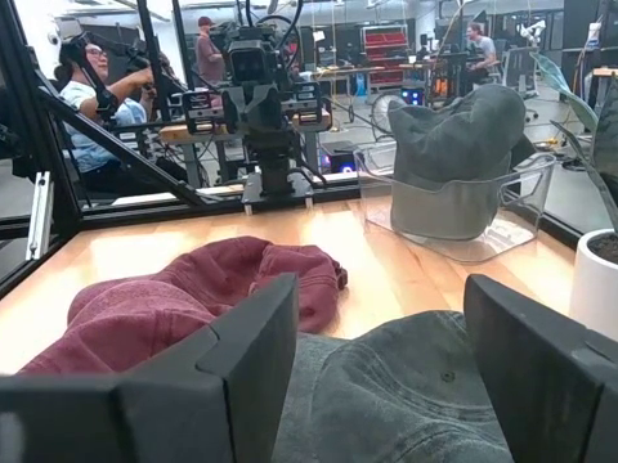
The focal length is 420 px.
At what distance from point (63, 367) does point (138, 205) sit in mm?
620

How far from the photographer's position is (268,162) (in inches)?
29.36

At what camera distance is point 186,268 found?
0.452m

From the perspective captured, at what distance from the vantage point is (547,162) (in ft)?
1.654

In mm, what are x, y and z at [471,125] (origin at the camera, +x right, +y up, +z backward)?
(203, 132, -509)

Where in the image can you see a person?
(92,95)

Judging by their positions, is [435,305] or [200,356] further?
[435,305]

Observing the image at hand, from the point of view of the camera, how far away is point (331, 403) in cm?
23.9

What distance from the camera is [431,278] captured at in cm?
48.2

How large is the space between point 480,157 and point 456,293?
178 millimetres

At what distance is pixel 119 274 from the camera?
23.44 inches

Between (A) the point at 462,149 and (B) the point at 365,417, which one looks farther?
(A) the point at 462,149

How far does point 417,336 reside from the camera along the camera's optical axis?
0.993 ft

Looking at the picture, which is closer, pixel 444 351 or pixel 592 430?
pixel 592 430

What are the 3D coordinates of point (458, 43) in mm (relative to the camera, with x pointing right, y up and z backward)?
(1225, 1541, -3343)

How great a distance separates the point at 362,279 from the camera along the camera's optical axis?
19.64 inches

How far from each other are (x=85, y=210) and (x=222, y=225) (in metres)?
0.277

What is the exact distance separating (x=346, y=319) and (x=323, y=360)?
145mm
